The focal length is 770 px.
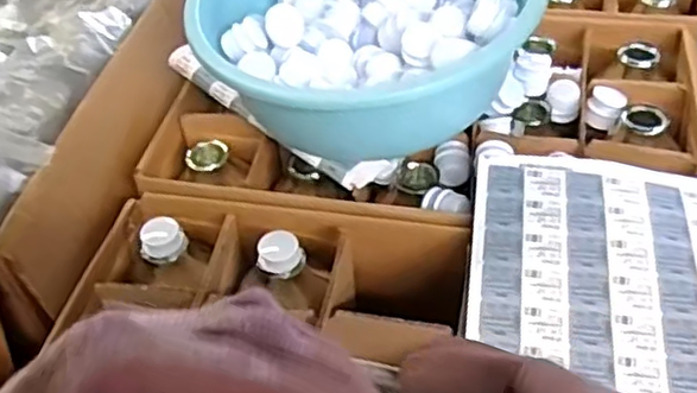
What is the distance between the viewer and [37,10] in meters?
0.983

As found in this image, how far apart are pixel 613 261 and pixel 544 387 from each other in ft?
1.575

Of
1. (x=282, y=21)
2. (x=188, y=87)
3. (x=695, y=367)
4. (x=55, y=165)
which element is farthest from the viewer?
(x=188, y=87)

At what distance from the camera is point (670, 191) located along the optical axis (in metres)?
0.721

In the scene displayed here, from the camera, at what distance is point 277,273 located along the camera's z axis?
73.3 centimetres

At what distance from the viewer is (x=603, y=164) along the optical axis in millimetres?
755

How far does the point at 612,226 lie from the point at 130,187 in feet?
1.612

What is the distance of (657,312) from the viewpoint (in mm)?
644

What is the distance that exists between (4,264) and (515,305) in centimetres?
45.0

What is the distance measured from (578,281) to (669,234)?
0.095 metres

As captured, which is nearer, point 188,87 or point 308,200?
point 308,200

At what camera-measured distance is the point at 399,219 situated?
29.75 inches

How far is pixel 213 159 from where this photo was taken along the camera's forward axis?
85.0 cm

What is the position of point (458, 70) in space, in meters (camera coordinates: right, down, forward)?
(0.095, -0.109, 0.664)

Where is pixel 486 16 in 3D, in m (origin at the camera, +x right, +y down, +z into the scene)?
(0.130, -0.171, 0.725)

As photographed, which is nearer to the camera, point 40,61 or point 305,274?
point 305,274

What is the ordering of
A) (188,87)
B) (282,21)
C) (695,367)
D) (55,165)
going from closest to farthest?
(695,367) → (55,165) → (282,21) → (188,87)

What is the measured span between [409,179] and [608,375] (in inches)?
11.13

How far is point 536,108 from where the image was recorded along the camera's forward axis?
0.859 metres

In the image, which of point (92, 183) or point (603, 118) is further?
point (603, 118)

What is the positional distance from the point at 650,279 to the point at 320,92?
0.327m

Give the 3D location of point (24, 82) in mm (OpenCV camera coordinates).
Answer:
(-352, -124, 816)

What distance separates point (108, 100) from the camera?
0.818 metres
